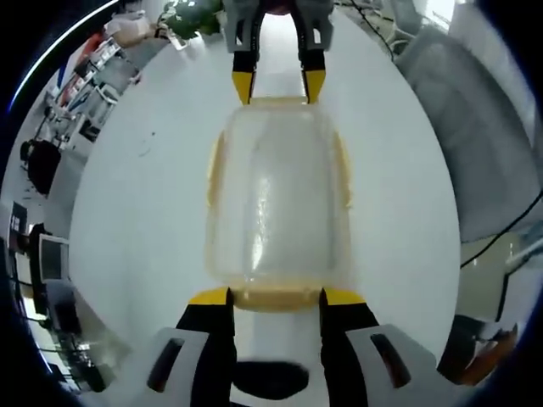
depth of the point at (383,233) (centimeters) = 19.1
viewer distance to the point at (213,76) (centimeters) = 35.3
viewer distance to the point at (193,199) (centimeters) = 25.3
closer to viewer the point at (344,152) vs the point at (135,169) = point at (344,152)
